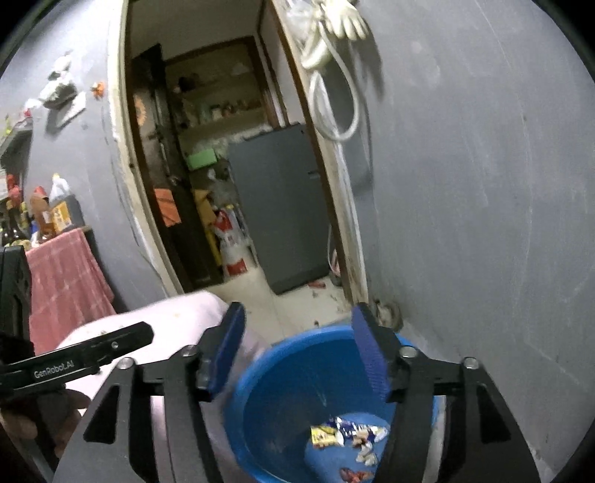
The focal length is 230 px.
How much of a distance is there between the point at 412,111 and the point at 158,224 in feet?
2.95

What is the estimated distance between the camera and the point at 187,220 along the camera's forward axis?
145.2 cm

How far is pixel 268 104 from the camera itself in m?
1.66

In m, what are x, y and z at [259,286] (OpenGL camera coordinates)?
(-0.235, -0.247, -1.453)

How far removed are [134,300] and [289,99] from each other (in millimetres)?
1561

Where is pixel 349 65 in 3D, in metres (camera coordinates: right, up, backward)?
(0.183, 0.624, -0.581)

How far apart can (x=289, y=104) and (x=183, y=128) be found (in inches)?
36.83

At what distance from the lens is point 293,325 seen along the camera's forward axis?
101.6 centimetres

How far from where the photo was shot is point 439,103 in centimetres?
35.1

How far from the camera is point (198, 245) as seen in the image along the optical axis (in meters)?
1.52

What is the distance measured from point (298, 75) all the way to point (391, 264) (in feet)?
2.65

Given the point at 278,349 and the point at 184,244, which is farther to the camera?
the point at 184,244

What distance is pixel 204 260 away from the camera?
61.40 inches

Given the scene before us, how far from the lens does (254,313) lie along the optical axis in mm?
1187

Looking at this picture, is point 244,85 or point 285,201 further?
point 244,85

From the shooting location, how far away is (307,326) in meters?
0.98

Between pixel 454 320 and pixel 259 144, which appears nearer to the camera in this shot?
pixel 454 320
